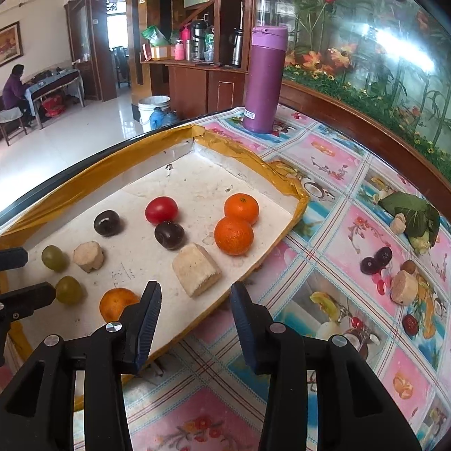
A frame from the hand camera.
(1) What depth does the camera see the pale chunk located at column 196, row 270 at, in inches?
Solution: Maybe 6.1 inches.
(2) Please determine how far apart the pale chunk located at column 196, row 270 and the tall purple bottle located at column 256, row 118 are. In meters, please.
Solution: Straight line: 0.326 meters.
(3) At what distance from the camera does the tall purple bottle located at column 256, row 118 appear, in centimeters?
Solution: I'd estimate 34.5 centimeters.
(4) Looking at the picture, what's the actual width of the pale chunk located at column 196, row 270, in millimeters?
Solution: About 31 millimeters.
